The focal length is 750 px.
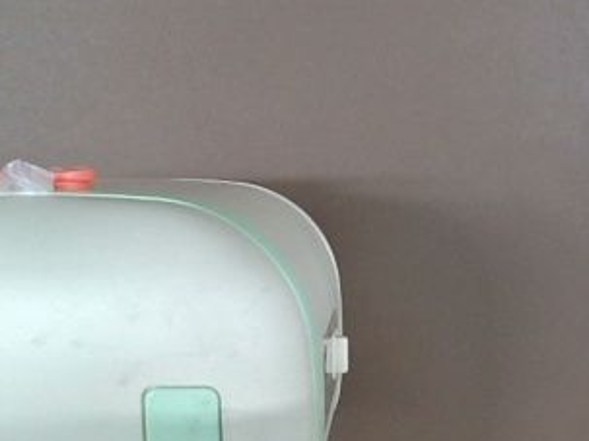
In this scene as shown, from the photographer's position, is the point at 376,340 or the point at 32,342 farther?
the point at 376,340

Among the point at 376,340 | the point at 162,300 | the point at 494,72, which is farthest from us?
the point at 376,340

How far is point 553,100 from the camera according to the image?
0.392m

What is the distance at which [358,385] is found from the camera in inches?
16.97

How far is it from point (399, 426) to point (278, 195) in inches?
6.10

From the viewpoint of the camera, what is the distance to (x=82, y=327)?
0.833 ft

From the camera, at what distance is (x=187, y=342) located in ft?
0.822

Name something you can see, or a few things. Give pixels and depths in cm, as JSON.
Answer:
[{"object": "cooker", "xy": [53, 420], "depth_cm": 25.9}]

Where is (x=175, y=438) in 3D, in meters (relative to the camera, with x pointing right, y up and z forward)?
(-0.039, -0.072, 0.255)

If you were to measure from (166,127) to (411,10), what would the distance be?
14.8 cm

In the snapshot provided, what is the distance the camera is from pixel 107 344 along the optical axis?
253 millimetres

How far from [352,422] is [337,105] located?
7.17 inches

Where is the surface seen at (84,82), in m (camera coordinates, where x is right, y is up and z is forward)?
(-0.111, 0.074, 0.437)

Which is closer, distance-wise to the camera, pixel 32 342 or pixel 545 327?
pixel 32 342

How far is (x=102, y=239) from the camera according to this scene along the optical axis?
25.8cm

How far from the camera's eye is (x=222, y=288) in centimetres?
25.2

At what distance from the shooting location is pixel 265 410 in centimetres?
25.4

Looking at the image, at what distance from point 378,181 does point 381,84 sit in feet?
0.172
